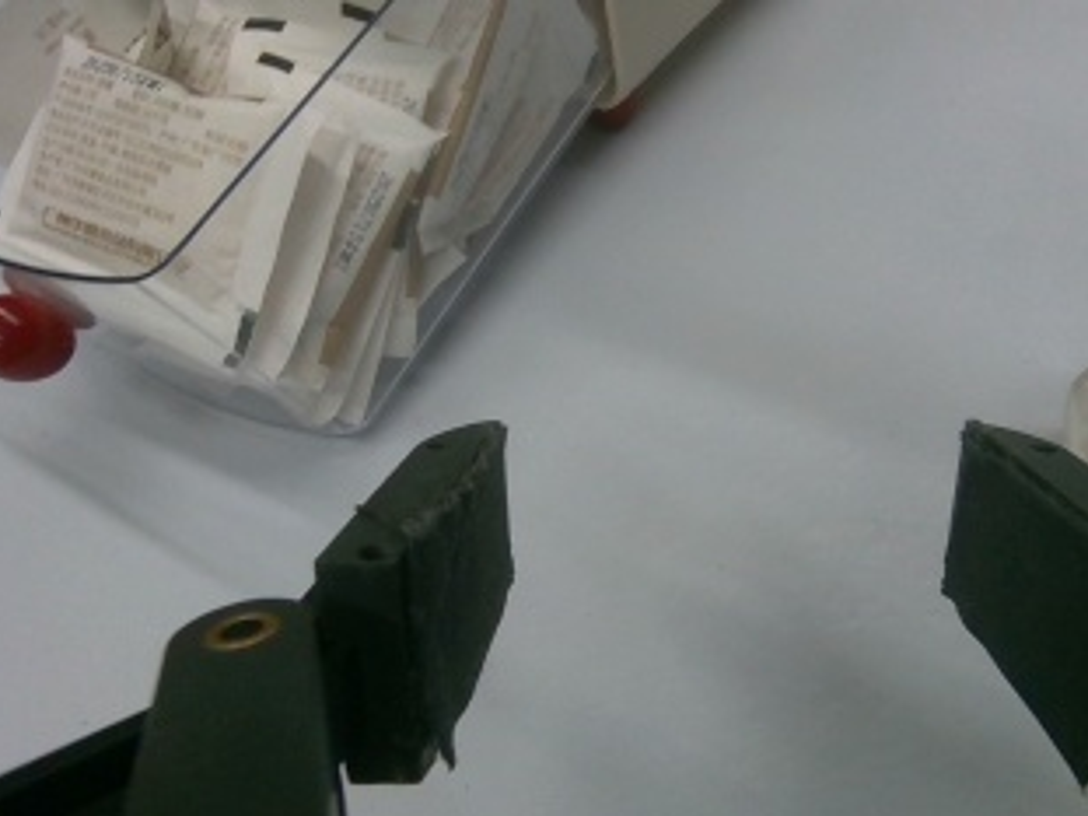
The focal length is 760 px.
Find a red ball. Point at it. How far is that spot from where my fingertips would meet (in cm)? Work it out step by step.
Where the fingertips would meet: pixel (720, 464), depth ≈ 11.2 cm
Red ball: pixel (15, 323), depth ≈ 14.4 cm
Ahead = object depth − fingertip depth = 14.4 − 11.2 = 3.2 cm
Right of the fingertips ≈ -13.2 cm
Down from the fingertips ≈ -2.5 cm
Straight-line distance = √(ahead² + right² + down²) = √(3.2² + (-13.2)² + (-2.5)²) = 13.8 cm
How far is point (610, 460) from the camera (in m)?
0.157
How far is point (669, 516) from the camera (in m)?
0.149
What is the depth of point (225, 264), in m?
0.138
